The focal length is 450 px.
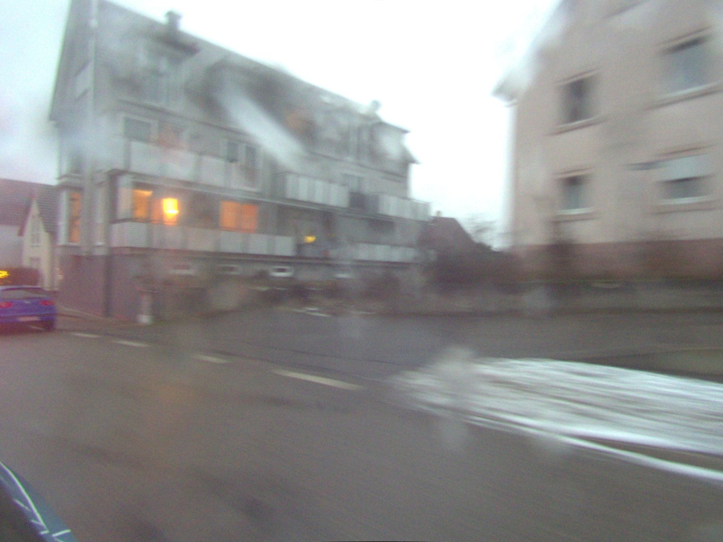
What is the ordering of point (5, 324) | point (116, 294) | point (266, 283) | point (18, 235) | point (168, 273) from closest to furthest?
point (5, 324) → point (168, 273) → point (116, 294) → point (266, 283) → point (18, 235)

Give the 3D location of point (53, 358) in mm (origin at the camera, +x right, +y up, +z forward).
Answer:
(-6007, -1667, 9087)

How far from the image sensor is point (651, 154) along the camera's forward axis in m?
10.9

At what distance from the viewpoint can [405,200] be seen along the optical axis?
93.0ft

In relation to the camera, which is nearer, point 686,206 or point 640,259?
point 686,206

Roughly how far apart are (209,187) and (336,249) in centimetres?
685

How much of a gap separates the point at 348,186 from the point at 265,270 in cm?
902

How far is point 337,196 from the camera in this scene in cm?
2453

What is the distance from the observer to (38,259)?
33650 millimetres

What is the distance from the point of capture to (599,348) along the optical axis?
6.70m

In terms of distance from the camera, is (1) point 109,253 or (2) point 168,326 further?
(1) point 109,253

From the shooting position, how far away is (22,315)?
13.7m

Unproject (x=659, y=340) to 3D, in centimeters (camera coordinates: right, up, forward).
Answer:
(451, -102, 664)

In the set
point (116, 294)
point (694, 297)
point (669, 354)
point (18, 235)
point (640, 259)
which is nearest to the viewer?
point (669, 354)

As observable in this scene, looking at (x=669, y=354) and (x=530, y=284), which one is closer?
(x=669, y=354)

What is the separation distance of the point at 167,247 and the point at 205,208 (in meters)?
3.72

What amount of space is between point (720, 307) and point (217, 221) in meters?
16.7

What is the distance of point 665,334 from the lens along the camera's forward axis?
22.8 ft

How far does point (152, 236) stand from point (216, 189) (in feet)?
12.1

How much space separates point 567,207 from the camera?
13074 millimetres

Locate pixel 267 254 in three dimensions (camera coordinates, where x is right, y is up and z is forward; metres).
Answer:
(-4.20, 0.73, 20.47)

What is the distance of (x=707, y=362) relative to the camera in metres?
5.57

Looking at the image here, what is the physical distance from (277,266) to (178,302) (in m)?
6.56
